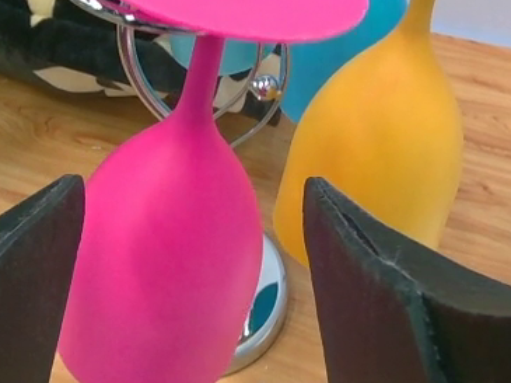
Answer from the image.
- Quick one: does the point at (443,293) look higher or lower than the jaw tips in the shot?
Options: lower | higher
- lower
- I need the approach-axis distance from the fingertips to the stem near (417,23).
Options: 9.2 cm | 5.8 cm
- 9.2 cm
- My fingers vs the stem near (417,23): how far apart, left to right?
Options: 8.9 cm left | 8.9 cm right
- 8.9 cm right
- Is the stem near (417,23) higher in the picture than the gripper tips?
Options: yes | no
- yes
